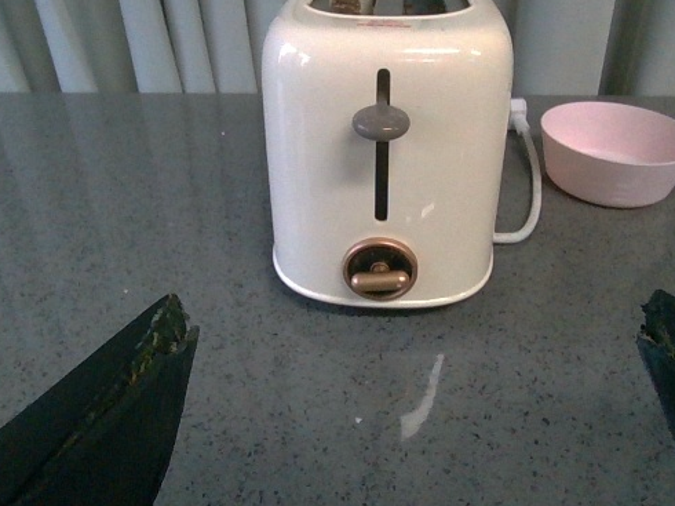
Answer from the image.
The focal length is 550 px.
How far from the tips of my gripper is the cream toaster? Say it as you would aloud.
fifteen centimetres

